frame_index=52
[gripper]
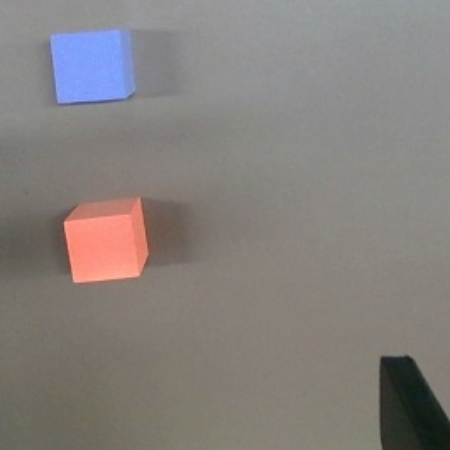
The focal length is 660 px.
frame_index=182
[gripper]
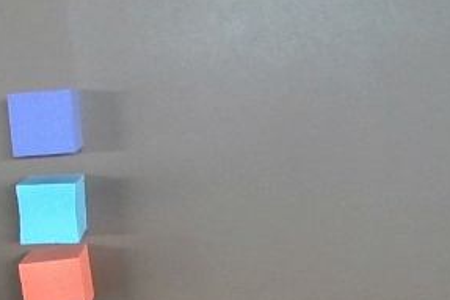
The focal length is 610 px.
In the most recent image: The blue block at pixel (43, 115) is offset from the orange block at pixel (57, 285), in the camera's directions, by 0.3in to the left, 6.4in up and 1.3in back.
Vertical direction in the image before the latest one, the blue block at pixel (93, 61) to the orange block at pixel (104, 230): down.
